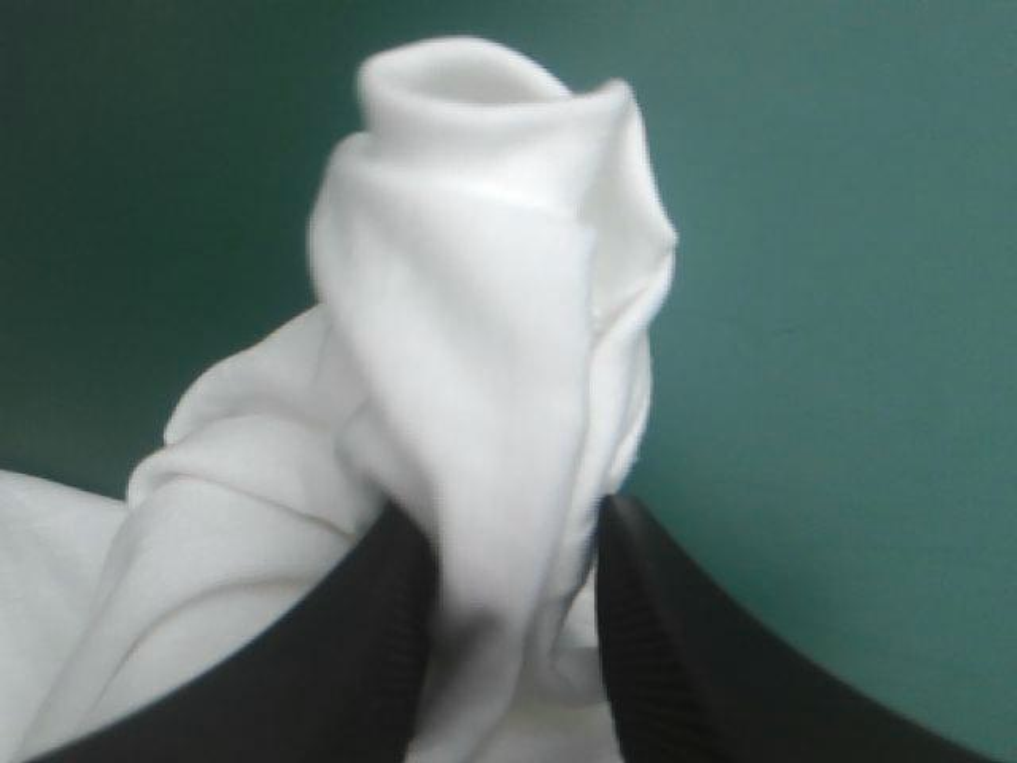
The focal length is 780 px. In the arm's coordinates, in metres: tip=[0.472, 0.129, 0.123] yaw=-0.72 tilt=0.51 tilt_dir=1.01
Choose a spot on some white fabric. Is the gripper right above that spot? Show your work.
White fabric: at (464, 377)
Where the gripper would land: (515, 551)
Gap right in the picture ≈ -0.006 m
Gap up in the picture ≈ 0.025 m
Picture right, in the arm's axes = (cos(yaw), sin(yaw)) = (cos(-0.72), sin(-0.72)) = (0.752, -0.659)
Picture up, in the arm's axes = (-sin(yaw), cos(yaw)) = (0.659, 0.752)
Move = gap right · picture right + gap up · picture up = -0.006 · (0.752, -0.659) + 0.025 · (0.659, 0.752) = (0.012, 0.023) m
Goal = tip + move = (0.472, 0.129) + (0.012, 0.023) = (0.484, 0.152) m
Distance to move = √(0.012² + 0.023²) = 0.026 m
Lined up (within 0.02 m)? 0.026 ≥ 0.02, so no
